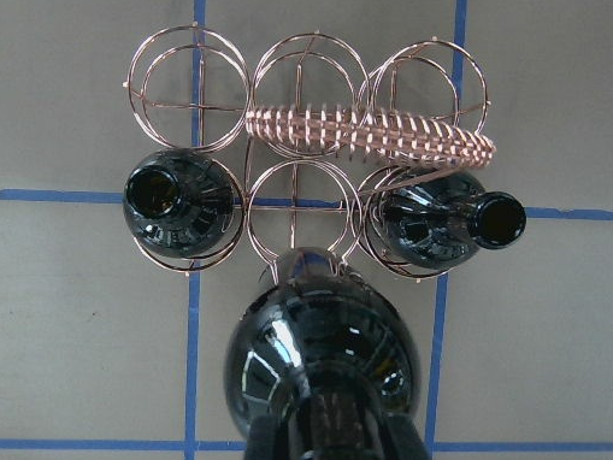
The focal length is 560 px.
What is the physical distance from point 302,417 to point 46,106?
1.461 ft

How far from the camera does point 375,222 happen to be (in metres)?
0.415

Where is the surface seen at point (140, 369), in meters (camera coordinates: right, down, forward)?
(-0.159, 0.133, 0.526)

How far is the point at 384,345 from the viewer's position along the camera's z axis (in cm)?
19.5

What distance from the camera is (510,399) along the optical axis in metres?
0.563

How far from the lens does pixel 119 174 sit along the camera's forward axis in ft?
1.656

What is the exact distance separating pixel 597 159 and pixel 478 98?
5.25 inches

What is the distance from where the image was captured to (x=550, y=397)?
568 millimetres

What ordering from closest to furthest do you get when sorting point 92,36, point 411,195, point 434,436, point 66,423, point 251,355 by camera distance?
point 251,355, point 411,195, point 92,36, point 66,423, point 434,436

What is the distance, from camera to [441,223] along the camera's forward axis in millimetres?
342

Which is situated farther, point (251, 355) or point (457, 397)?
point (457, 397)

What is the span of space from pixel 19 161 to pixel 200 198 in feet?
0.845

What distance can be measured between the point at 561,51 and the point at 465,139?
0.393 metres

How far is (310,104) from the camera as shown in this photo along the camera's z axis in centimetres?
51.3

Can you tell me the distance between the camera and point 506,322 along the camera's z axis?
1.818ft

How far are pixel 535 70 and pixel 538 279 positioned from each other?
7.91 inches

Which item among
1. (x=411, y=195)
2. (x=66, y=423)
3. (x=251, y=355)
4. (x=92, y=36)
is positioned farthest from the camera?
(x=66, y=423)

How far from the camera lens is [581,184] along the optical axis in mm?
547

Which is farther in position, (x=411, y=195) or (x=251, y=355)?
(x=411, y=195)

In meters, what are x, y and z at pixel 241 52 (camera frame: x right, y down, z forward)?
(-0.059, -0.160, 0.504)

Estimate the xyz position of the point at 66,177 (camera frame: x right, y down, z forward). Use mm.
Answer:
(-218, -48, 501)

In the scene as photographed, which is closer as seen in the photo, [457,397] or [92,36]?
[92,36]

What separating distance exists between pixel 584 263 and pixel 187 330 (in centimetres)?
39.5
